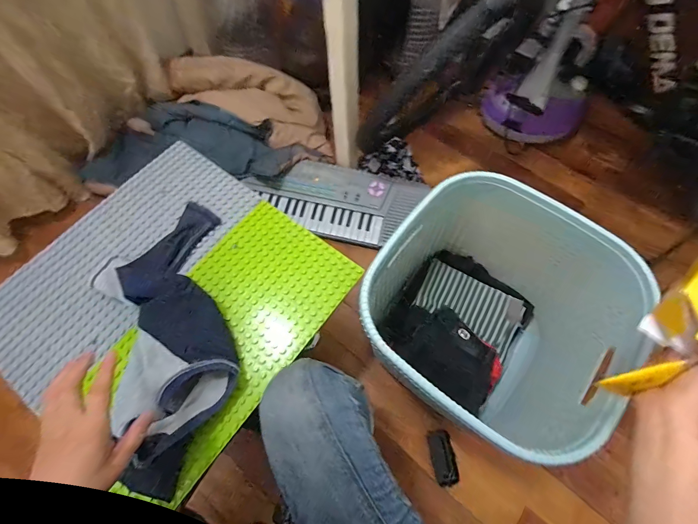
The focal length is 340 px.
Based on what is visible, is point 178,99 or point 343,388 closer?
point 343,388

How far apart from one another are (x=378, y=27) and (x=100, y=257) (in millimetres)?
983

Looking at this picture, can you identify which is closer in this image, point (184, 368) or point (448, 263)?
point (184, 368)

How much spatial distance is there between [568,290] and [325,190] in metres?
0.662

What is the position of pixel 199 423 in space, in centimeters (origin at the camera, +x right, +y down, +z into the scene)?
(-21.9, 23.6, 49.8)

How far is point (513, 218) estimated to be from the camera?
2.616 ft

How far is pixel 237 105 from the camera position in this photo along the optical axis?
1.000 meters

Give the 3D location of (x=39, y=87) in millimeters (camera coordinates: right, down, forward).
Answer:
(-735, -416, 807)

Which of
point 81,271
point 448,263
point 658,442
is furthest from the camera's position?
point 448,263

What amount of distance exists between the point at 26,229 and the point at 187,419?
2.698 ft

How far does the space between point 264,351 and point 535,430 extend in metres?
0.626

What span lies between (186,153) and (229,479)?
0.645 metres

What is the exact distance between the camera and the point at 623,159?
3.198ft

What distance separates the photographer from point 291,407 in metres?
0.386

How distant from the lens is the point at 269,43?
104.6 cm

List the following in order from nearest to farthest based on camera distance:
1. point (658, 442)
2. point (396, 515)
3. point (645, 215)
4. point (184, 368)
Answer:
point (658, 442) → point (396, 515) → point (184, 368) → point (645, 215)

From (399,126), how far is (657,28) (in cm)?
54.3

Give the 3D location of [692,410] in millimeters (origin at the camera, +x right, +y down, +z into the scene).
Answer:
(328, 142, 325)

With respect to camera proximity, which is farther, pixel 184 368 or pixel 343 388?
pixel 184 368

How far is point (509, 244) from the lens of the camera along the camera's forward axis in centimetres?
82.3

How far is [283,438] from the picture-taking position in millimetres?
386

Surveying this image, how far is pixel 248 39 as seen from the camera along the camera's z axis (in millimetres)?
1011

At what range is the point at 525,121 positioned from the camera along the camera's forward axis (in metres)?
1.008
